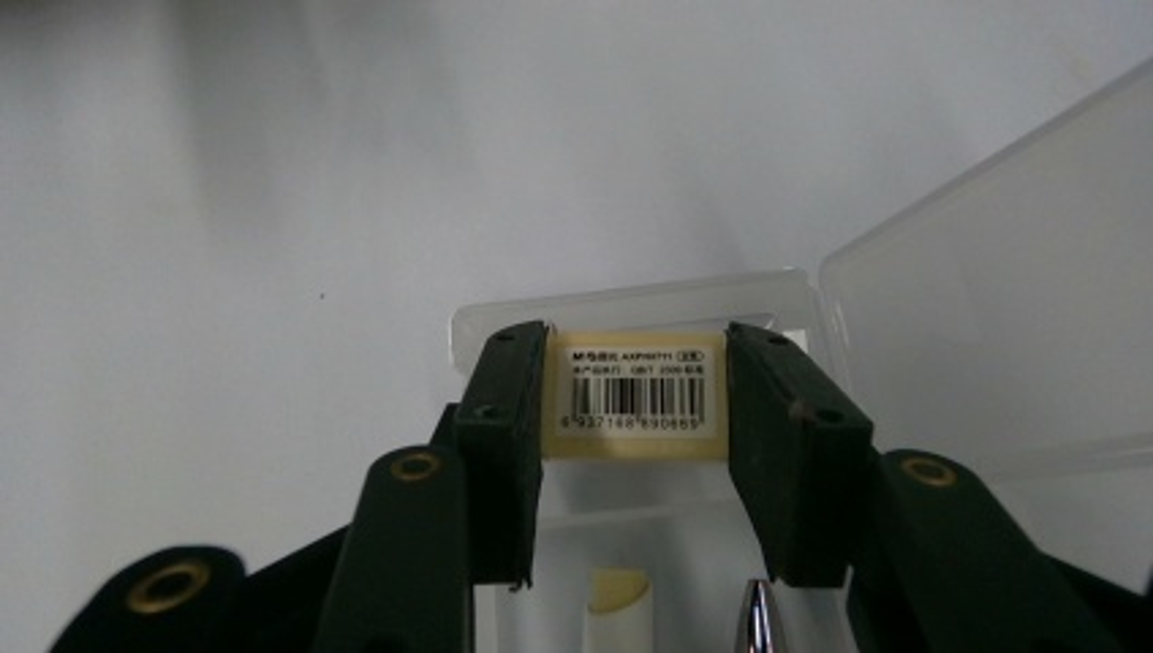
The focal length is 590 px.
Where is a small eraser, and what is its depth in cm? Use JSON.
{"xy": [634, 401], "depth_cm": 8.5}
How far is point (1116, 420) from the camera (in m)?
0.07
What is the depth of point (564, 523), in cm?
12.3
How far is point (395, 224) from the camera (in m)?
0.15
